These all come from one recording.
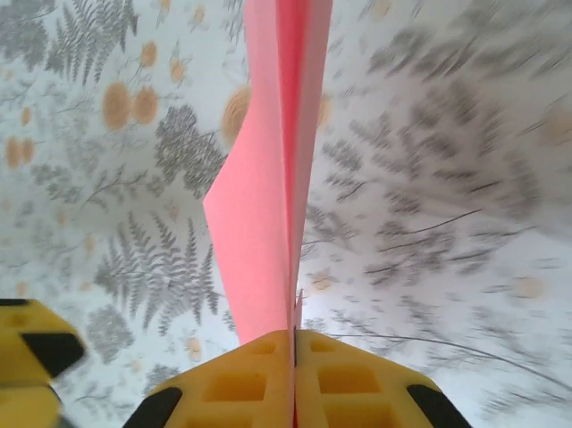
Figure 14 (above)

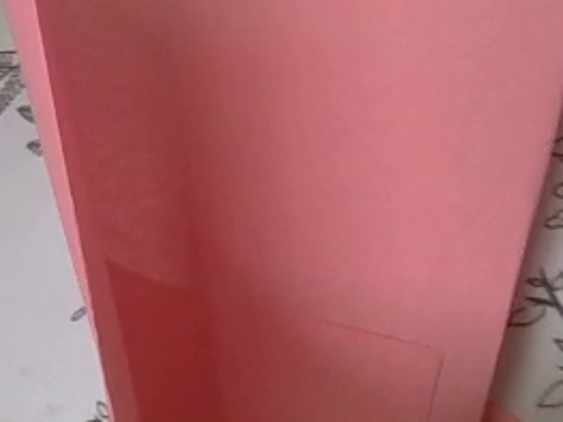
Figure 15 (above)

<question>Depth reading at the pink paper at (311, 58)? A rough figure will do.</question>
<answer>11 centimetres.</answer>
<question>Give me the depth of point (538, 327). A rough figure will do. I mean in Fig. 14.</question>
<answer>15 centimetres from the camera.</answer>
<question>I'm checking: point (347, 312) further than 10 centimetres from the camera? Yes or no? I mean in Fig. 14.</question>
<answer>yes</answer>
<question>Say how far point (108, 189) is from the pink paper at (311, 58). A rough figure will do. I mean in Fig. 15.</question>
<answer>The distance is about 3 centimetres.</answer>
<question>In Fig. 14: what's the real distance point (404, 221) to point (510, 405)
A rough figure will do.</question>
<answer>About 9 centimetres.</answer>
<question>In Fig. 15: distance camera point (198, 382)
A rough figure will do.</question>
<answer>Close to 10 centimetres.</answer>
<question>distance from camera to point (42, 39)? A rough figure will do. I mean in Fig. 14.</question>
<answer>Around 36 centimetres.</answer>
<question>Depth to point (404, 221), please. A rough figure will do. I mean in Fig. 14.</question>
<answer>It's roughly 17 centimetres from the lens.</answer>
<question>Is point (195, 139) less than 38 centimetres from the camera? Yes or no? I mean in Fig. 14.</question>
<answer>yes</answer>
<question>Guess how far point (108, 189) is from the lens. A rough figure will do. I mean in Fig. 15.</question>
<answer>Approximately 11 centimetres.</answer>
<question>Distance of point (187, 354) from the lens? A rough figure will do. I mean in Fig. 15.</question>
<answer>Close to 10 centimetres.</answer>
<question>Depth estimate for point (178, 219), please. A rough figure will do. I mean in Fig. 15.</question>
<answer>Point (178, 219) sits about 11 centimetres away.</answer>
